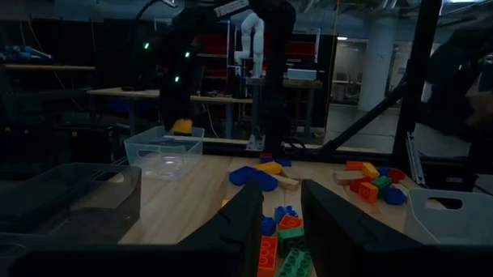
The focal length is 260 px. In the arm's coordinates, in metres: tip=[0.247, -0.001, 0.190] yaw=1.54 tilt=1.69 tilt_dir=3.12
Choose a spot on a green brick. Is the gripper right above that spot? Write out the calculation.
Green brick: at (292, 276)
Where the gripper would land: below the image
Gap right in the image ~ 0.038 m
Gap up in the image ~ 0.163 m
Image right, in the arm's axes = (cos(yaw), sin(yaw)) = (cos(1.54), sin(1.54)) = (0.031, 1.000)
Image up, in the arm's axes = (-sin(yaw), cos(yaw)) = (-1.000, 0.031)
Move = gap right * image right + gap up * image up = 0.038 * (0.031, 1.000) + 0.163 * (-1.000, 0.031) = (-0.162, 0.043) m
New position = tip + move = (0.247, -0.001) + (-0.162, 0.043) = (0.085, 0.042) m
Distance to move = sqrt((-0.162)**2 + 0.043**2) = 0.168 m
Lined up (within 0.02 m)? 0.168 >= 0.02, so no
